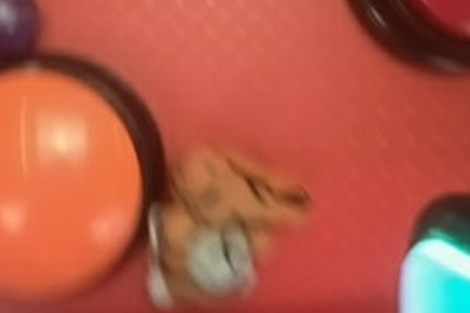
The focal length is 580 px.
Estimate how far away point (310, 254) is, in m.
0.219
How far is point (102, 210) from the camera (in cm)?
18.6
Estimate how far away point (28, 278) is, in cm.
18.3
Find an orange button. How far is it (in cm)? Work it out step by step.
Pixel: (34, 186)
Edges: (1, 74), (64, 294)
Apparent size = √((64 - 1)² + (294 - 74)²) = 229 px
Real size ≈ 7.5 cm
Distance from the camera = focal length · real size / apparent size = 580 · 7.5 / 229 = 19.0 cm
